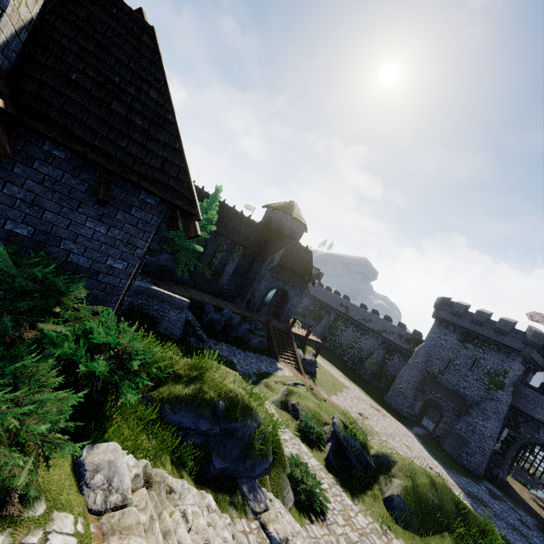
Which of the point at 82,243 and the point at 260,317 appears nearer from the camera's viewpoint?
the point at 82,243

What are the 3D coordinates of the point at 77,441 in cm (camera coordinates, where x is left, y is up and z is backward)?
(258, -225, -362)

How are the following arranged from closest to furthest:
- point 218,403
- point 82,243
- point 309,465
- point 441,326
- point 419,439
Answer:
point 82,243 < point 218,403 < point 309,465 < point 419,439 < point 441,326

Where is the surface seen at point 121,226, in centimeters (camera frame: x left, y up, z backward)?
(302, 91, -544)

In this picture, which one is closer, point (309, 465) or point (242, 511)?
point (242, 511)

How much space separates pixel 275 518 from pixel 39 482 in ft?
17.6

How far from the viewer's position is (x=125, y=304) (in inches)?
650

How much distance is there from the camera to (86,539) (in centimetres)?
252

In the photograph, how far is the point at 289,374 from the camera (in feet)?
77.5

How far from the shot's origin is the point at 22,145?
14.5 ft

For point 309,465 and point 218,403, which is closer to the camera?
point 218,403

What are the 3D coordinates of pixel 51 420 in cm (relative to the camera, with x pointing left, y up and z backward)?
(230, -155, -283)

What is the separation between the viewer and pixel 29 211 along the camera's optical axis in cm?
469

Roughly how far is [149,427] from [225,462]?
2.23 metres

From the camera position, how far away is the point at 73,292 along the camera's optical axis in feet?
13.7

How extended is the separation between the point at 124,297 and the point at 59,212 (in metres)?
2.29

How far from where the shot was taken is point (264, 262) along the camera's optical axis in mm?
29625

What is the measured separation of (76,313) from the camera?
4.38 m

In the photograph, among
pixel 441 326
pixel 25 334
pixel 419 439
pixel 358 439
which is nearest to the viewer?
pixel 25 334

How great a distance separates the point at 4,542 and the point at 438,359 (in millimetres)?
43491

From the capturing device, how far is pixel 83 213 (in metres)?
5.08

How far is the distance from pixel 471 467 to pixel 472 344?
13624mm

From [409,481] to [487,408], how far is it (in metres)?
26.8
